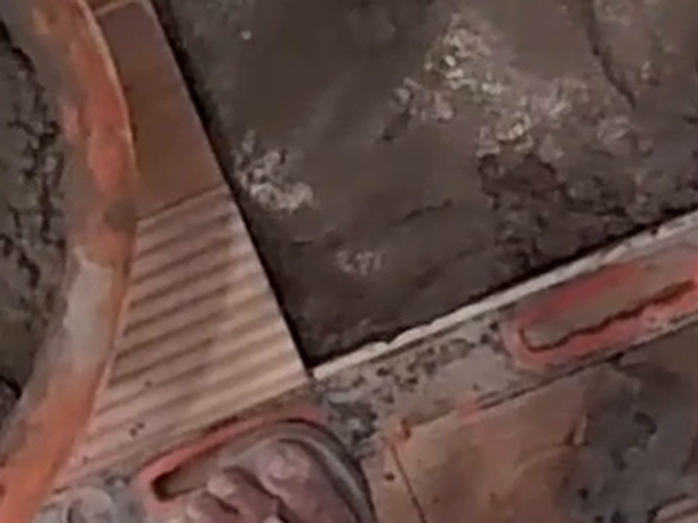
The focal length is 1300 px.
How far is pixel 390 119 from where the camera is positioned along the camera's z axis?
0.604 m

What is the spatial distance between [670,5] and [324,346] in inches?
8.61

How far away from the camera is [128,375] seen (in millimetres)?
600

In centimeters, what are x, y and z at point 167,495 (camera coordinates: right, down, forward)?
(-11.5, 14.8, 81.2)

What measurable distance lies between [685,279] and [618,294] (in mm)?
40

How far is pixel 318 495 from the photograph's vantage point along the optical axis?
764 mm

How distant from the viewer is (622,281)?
2.601 ft

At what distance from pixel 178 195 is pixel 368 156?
0.091 metres

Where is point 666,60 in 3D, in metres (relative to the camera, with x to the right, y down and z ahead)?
(0.141, -0.090, 0.593)

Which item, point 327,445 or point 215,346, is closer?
point 215,346

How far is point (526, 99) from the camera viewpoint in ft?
1.971

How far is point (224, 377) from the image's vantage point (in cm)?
59.6

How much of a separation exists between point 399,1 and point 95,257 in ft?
0.819

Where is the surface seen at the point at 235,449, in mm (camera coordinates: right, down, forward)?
(-69, 114, 781)

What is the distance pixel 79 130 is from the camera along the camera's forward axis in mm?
416

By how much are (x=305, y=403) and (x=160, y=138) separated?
0.809 ft

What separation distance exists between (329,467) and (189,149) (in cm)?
24.6

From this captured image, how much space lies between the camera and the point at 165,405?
1.991ft

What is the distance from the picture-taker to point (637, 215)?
59.8cm

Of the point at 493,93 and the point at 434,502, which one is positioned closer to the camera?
the point at 493,93
